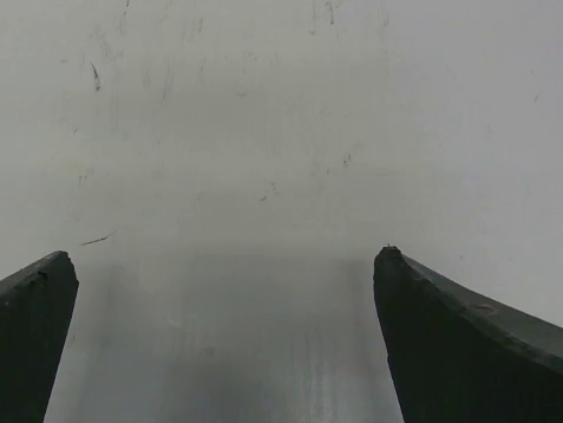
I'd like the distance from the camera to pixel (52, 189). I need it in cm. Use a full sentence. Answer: The camera is separated from pixel (52, 189) by 18.7 centimeters.
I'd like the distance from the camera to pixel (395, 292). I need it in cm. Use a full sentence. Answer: The camera is separated from pixel (395, 292) by 13.4 centimeters.
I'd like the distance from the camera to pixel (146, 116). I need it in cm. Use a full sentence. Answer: The camera is separated from pixel (146, 116) by 19.7 centimeters.
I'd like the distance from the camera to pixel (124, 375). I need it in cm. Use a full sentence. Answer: The camera is separated from pixel (124, 375) by 16.8 centimeters.
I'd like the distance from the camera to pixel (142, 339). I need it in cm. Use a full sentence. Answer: The camera is separated from pixel (142, 339) by 17.2 centimeters.
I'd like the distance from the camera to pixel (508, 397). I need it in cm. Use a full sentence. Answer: The camera is separated from pixel (508, 397) by 8.3 centimeters.
